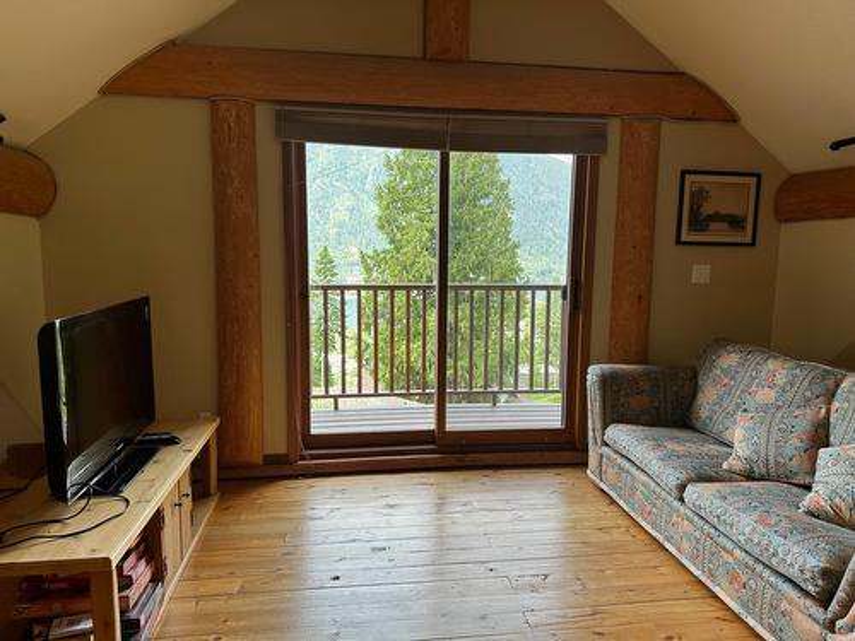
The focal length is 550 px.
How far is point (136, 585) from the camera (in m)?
1.783
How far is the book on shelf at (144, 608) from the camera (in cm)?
180.2
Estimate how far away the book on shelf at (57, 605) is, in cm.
163.1
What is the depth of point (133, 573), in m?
1.789
